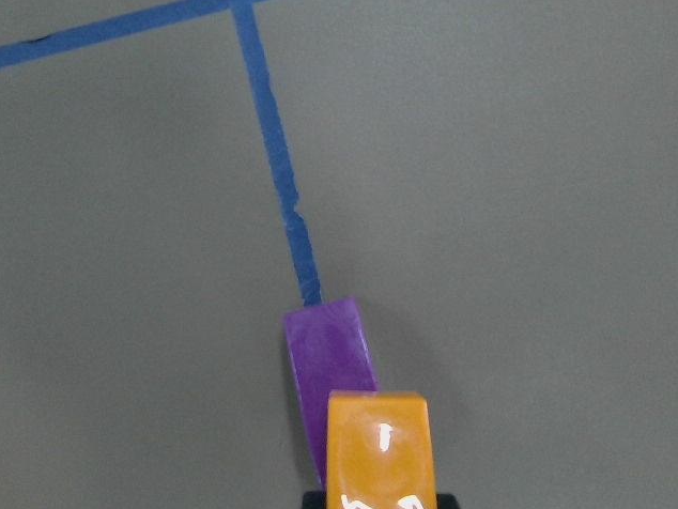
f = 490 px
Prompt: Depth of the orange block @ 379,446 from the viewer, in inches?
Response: Roughly 5.9 in.

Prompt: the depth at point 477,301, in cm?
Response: Roughly 22.5 cm.

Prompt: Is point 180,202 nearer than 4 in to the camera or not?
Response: No.

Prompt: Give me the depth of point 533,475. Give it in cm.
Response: Roughly 22.1 cm.

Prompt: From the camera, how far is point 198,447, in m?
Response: Roughly 0.223 m.

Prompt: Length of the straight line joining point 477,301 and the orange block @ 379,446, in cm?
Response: Roughly 9.7 cm.

